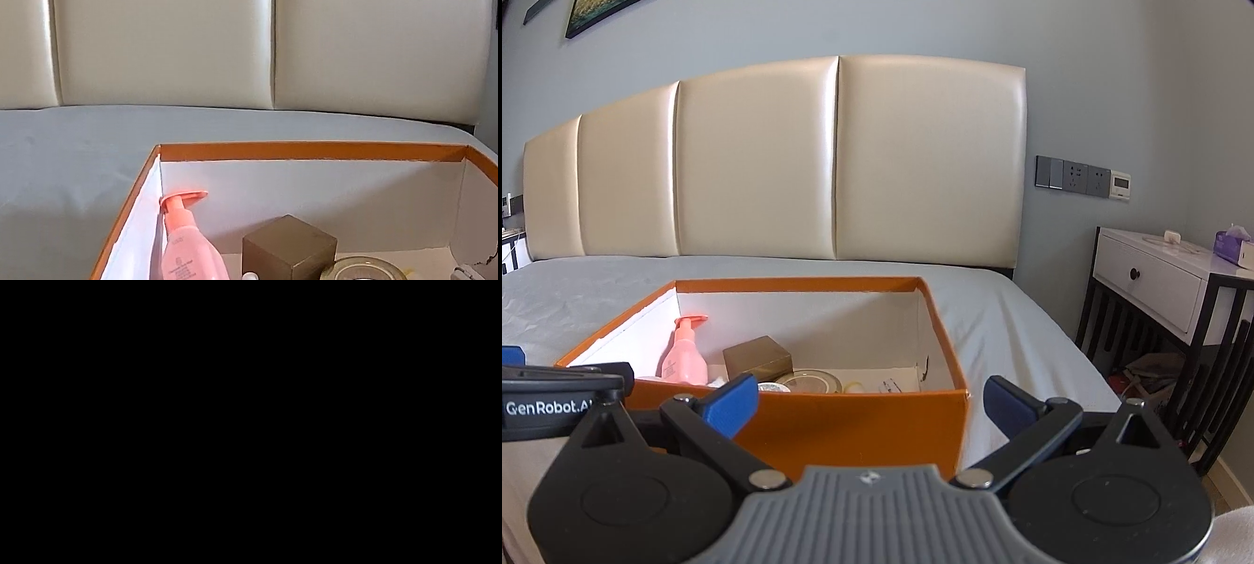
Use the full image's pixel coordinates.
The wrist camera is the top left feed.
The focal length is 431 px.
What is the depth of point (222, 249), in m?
0.411
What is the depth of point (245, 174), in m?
0.374
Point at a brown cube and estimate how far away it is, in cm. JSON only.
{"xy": [289, 257], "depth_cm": 32.9}
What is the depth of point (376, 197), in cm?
37.2
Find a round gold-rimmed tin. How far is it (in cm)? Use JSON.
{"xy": [359, 270], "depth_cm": 33.1}
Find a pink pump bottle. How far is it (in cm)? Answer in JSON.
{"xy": [190, 250], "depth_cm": 32.9}
